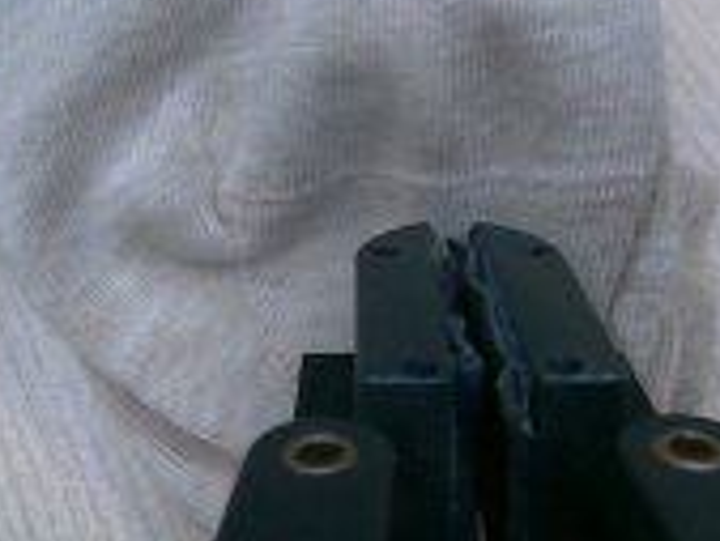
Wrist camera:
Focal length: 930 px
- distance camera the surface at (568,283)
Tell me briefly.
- Approximately 0.078 metres.
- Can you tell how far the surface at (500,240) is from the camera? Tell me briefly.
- About 0.084 metres from the camera.
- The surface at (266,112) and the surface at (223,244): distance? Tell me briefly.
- Around 0.014 metres.
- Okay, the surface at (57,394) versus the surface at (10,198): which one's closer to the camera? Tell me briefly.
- The surface at (10,198) is closer.
